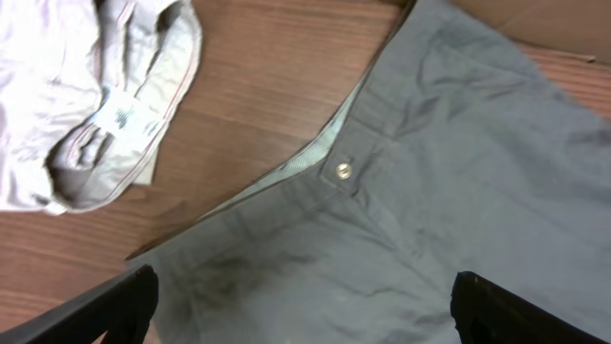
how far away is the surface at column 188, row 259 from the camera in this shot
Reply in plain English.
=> It's roughly 0.310 m from the lens.
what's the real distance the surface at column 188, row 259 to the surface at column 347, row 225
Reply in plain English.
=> Somewhere around 0.164 m.
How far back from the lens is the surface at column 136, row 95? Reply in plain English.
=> I'd estimate 0.287 m.
